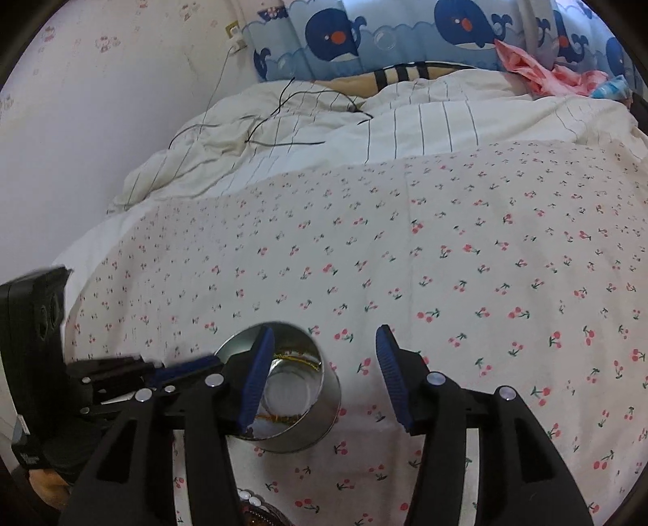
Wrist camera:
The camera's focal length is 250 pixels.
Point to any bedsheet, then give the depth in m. <445, 251>, 0.23 m
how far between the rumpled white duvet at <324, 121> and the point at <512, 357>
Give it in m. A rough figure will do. 0.68
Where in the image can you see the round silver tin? <319, 409>
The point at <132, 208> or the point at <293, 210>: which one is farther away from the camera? point at <132, 208>
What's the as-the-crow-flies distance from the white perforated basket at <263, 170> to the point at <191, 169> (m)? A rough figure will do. White perforated basket not visible
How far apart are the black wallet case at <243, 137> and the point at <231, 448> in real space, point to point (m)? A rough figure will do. Black wallet case not found
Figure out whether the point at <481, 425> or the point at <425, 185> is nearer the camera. point at <481, 425>
